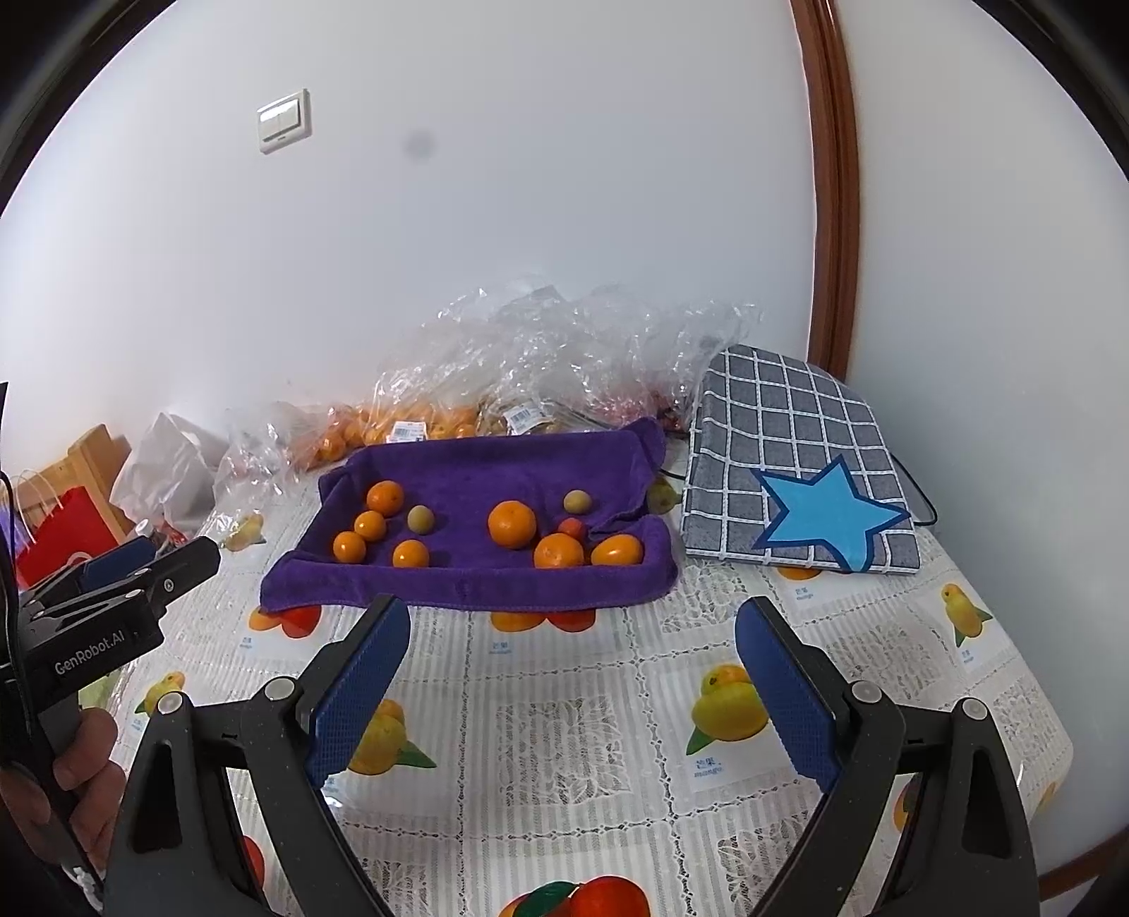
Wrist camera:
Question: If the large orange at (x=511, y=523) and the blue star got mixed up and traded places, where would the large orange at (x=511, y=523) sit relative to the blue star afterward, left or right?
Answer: right

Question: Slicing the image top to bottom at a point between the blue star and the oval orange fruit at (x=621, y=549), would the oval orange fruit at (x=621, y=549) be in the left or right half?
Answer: left

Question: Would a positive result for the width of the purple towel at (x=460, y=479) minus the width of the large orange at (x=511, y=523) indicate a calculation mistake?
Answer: no

